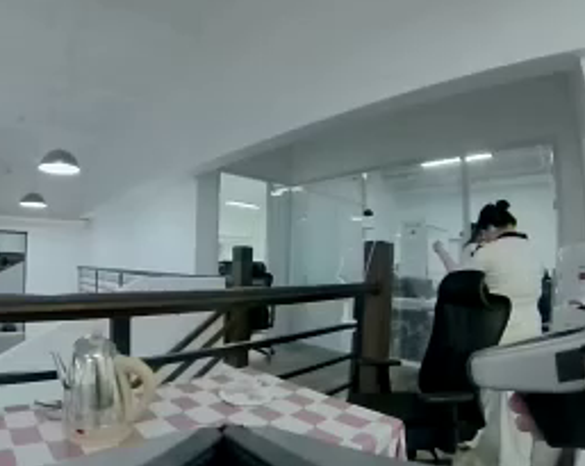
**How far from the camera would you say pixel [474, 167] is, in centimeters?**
382.0 centimeters

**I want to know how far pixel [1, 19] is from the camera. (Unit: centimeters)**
232.3 centimeters

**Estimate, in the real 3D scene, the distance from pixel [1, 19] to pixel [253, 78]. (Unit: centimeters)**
263.0 centimeters

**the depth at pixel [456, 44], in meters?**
1.809 meters

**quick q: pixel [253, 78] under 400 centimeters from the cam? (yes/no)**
yes

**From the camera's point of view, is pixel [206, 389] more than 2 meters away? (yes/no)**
no

